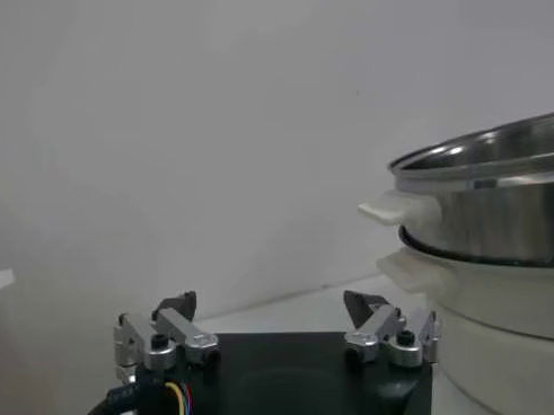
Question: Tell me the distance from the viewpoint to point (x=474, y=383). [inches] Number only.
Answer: 12.9

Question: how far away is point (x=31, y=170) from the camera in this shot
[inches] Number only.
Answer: 24.7

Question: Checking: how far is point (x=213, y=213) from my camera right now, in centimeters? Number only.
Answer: 65.8

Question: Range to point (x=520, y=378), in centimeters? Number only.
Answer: 28.5

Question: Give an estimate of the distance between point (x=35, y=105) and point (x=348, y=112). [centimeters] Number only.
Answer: 53.8

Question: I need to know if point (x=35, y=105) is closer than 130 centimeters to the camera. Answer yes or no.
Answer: Yes

